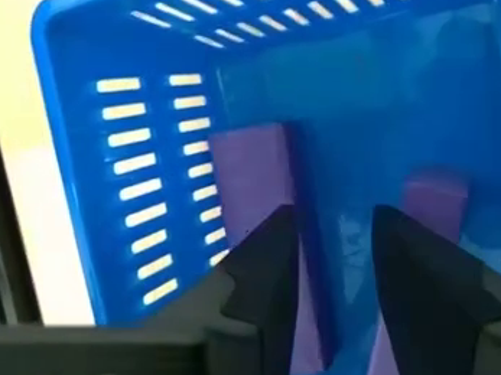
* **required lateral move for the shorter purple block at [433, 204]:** right
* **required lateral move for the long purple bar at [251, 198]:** left
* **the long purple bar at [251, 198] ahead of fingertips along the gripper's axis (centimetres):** 2.4
